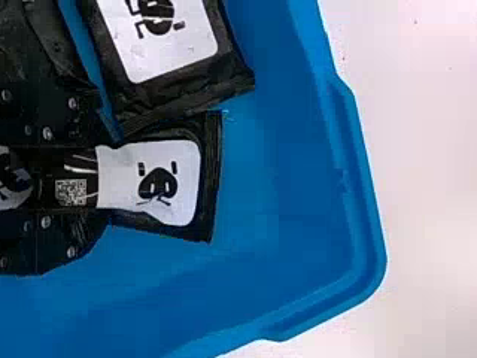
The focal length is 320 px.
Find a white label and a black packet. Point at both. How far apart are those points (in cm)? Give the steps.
White label: at (161, 32), depth ≈ 18.5 cm
Black packet: at (167, 78), depth ≈ 19.3 cm
Gap in the image plane ≈ 2.5 cm
Depth gap = 19.3 - 18.5 = 0.8 cm
Total distance = sqrt(gap in the image plane^2 + depth gap^2) = sqrt(2.5^2 + 0.8^2) = 2.6 cm
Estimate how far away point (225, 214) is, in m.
0.23
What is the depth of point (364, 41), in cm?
23.9
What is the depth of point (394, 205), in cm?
26.8
